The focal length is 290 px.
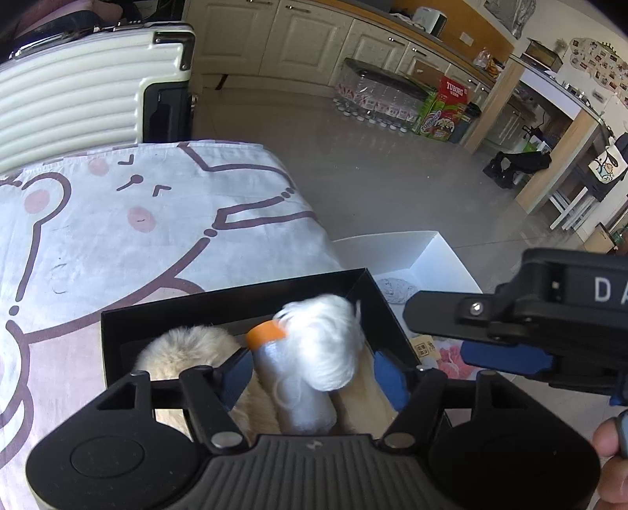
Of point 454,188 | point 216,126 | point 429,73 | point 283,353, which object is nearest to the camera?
point 283,353

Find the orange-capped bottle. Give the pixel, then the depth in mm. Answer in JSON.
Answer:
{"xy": [291, 382], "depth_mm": 190}

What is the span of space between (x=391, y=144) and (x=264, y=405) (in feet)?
3.87

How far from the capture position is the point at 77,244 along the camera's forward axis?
0.23 metres

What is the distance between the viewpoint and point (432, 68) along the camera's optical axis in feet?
3.80

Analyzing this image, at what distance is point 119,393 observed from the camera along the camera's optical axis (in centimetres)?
7.5

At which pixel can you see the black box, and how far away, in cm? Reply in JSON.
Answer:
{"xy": [235, 303], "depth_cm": 19.5}

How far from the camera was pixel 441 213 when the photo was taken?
0.85 m

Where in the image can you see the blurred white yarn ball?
[328, 344]

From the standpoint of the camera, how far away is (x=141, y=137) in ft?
1.10

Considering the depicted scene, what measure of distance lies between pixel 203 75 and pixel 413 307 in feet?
4.16

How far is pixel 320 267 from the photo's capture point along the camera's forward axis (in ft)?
1.02

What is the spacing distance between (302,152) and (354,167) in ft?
0.54

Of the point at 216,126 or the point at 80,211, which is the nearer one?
the point at 80,211

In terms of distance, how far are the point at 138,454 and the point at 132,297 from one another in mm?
213

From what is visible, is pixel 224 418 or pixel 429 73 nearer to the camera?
pixel 224 418

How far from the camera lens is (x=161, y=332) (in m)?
0.17

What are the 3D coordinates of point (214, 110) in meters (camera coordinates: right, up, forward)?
(-0.343, 0.614, 0.841)

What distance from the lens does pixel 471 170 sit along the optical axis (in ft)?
4.16

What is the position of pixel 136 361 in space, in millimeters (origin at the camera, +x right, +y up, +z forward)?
(-107, -45, 151)
